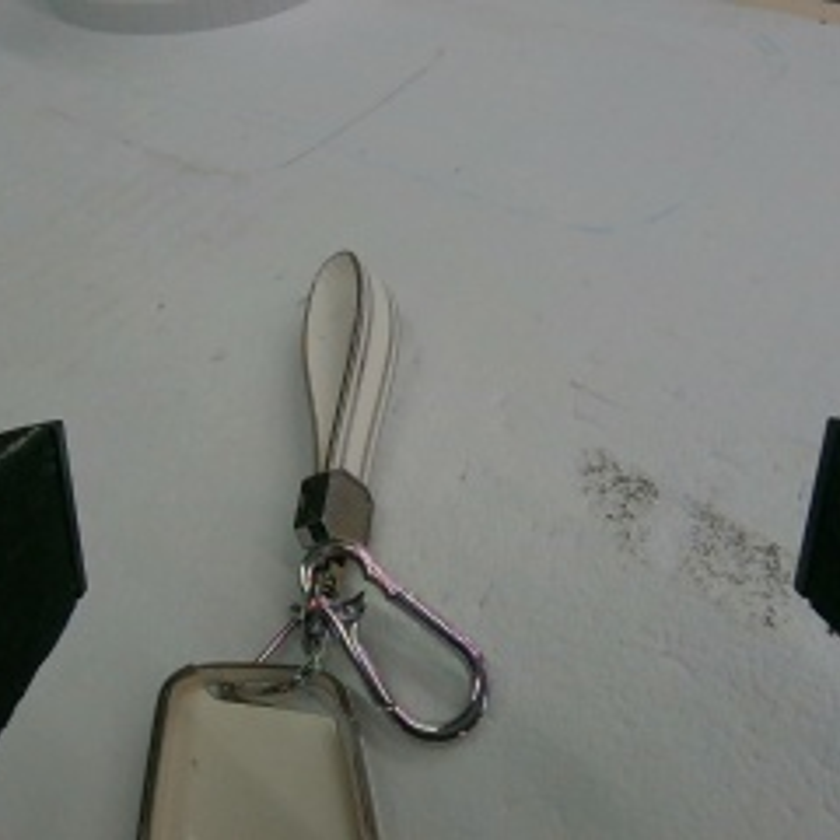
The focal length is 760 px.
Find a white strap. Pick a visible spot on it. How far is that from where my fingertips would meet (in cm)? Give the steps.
Where the fingertips would meet: at (416, 463), depth ≈ 11.2 cm
White strap: at (348, 306), depth ≈ 20.3 cm
Ahead = object depth - fingertip depth = 20.3 - 11.2 = 9.1 cm
Right of the fingertips ≈ -1.1 cm
Down from the fingertips ≈ -3.6 cm
Distance = √(ahead² + right² + down²) = √(9.1² + (-1.1)² + (-3.6)²) = 9.8 cm
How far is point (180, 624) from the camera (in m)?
0.16
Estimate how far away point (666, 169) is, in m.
0.27
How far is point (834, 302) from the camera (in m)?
0.22
